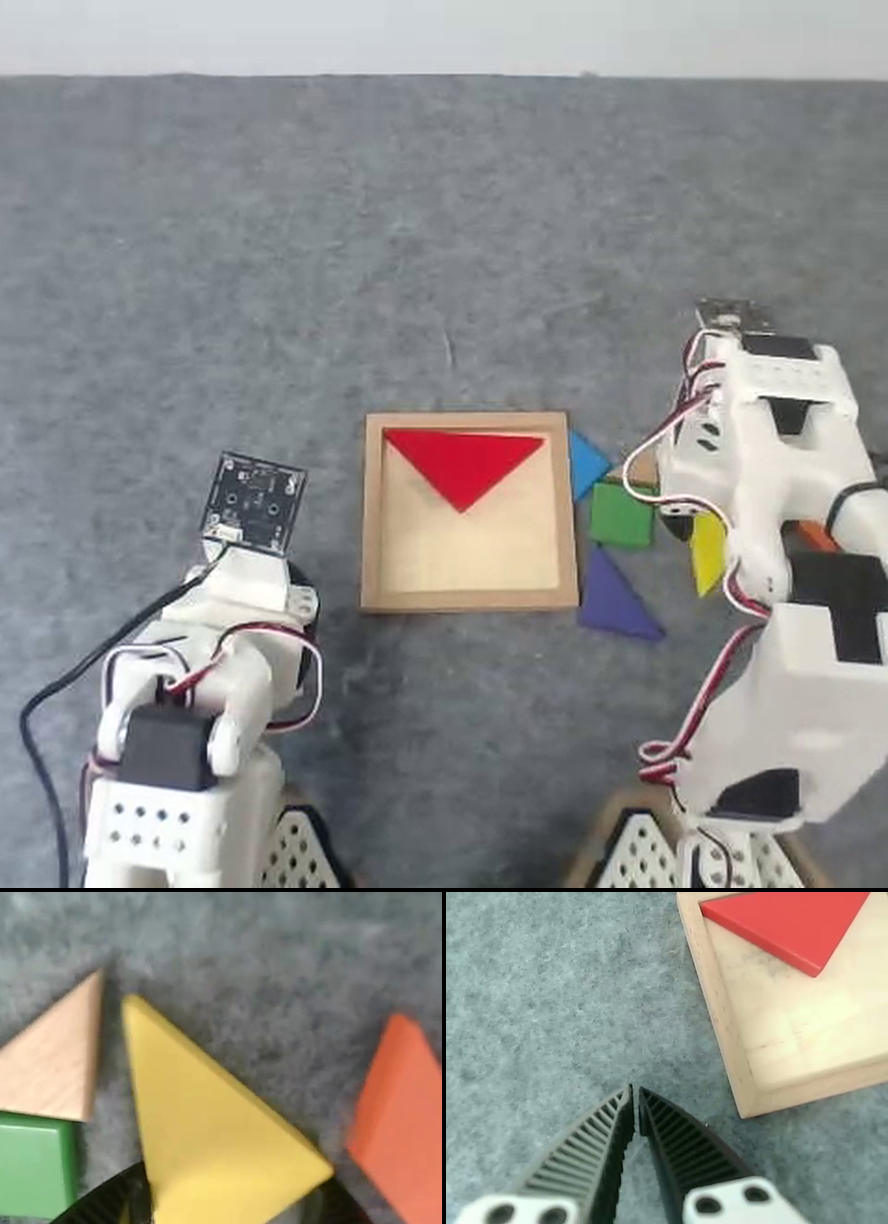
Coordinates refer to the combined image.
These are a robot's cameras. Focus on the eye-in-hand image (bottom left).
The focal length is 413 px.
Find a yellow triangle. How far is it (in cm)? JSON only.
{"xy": [207, 1139], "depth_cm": 10.0}
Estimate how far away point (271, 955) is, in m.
0.08
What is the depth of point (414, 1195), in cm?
10.4
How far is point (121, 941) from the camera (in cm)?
8.3
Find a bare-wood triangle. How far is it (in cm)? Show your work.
Location: (43, 1070)
Edge pixels: (19, 1033), (88, 1116)
Apparent span = sqrt((88 - 19)^2 + (1116 - 1033)^2) = 108 px
Real span: about 2.4 cm
Distance from the camera = focal length * real span / apparent span = 413 * 2.4 / 108 = 9.2 cm
